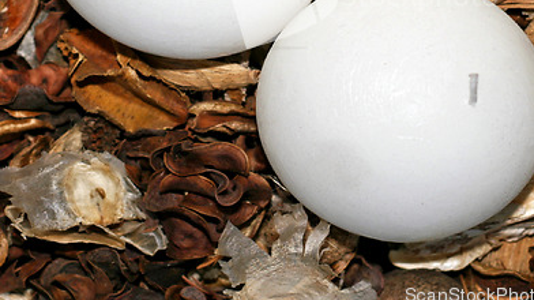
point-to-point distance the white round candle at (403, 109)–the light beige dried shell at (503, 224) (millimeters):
71
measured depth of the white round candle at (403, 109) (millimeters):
320
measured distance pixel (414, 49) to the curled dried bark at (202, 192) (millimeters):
80
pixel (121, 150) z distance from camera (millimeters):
375
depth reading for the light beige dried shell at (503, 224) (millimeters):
372
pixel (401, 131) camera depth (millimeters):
320
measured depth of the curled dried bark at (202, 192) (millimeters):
364
